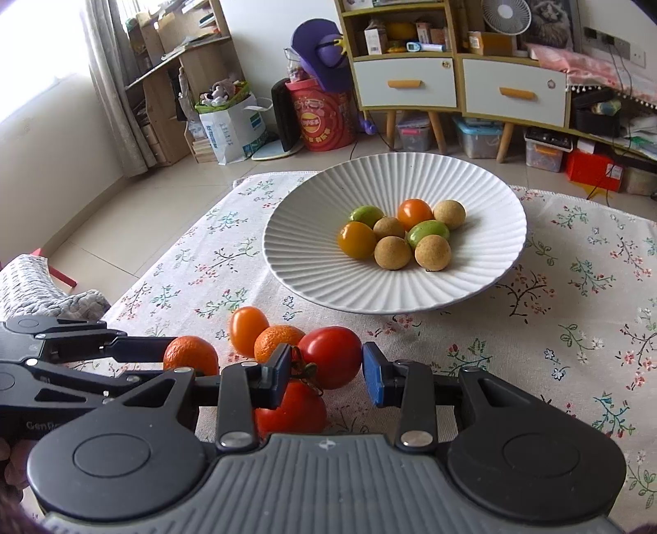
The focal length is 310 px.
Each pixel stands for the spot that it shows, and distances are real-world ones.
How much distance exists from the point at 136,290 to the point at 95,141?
6.893 feet

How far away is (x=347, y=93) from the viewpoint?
1.14 metres

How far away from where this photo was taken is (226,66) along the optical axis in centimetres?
138.9

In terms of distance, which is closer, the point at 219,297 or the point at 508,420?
the point at 508,420

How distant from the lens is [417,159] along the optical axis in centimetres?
28.7

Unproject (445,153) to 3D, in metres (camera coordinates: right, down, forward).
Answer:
(0.456, -0.480, 1.030)

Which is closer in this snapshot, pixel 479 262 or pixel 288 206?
pixel 479 262

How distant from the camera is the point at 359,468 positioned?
0.05 m

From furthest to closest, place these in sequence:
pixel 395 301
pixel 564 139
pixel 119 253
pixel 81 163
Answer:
pixel 81 163 → pixel 119 253 → pixel 564 139 → pixel 395 301

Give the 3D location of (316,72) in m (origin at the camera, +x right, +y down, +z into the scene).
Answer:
(-0.037, -0.802, 0.994)

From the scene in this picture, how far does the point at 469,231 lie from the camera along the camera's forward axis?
0.724 ft

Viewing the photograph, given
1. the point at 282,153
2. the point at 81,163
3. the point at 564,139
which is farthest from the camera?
the point at 81,163

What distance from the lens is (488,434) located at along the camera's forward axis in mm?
52

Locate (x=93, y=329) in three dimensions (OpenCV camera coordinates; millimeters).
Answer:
(-166, 36, 170)

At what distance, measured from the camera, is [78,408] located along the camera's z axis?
0.09 meters

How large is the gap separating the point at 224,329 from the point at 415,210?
18.3cm

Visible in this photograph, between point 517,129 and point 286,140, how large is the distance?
37.89 inches

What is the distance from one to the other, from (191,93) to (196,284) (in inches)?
59.36

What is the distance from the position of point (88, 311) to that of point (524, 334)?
44.6 centimetres

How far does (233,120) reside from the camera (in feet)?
4.25

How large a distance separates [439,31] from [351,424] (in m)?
1.20

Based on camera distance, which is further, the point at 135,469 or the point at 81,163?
the point at 81,163

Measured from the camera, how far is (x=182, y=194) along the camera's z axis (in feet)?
4.50
